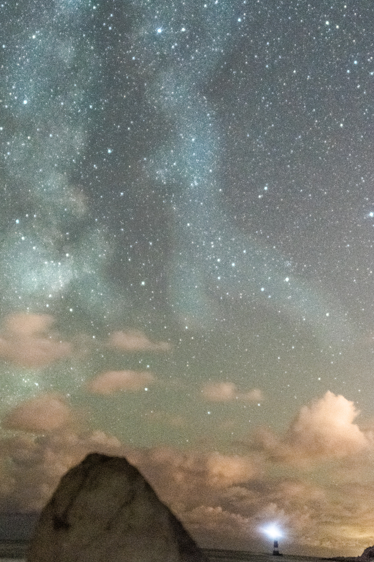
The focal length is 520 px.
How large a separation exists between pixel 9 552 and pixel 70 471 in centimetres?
4655

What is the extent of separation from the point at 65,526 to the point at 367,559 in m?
38.7

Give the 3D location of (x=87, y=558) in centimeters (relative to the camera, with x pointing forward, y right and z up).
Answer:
(539, -103, -289)

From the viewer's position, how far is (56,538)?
5.58 meters

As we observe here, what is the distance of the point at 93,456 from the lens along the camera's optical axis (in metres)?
6.14

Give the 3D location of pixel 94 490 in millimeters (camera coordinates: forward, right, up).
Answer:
(5790, -1033, -2356)

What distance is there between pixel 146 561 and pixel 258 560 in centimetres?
4267

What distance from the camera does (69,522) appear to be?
18.5 feet

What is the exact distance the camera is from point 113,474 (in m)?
5.88

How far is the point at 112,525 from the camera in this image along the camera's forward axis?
5553 millimetres

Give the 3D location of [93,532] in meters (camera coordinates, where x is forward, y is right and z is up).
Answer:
(5.54, -1.00, -2.69)

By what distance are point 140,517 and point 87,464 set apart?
90 centimetres

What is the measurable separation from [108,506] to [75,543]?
1.61ft

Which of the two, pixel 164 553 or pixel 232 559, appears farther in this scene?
pixel 232 559

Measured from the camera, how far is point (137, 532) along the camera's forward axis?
5.51m

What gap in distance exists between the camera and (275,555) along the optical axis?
53611mm

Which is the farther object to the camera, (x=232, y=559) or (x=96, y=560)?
(x=232, y=559)

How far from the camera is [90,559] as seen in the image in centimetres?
538

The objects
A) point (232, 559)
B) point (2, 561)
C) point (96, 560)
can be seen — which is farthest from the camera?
point (232, 559)

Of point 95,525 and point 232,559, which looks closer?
point 95,525

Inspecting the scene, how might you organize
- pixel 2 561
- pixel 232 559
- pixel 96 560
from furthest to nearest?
1. pixel 232 559
2. pixel 2 561
3. pixel 96 560

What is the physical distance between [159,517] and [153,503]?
0.15 m

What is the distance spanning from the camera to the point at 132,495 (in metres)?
5.74
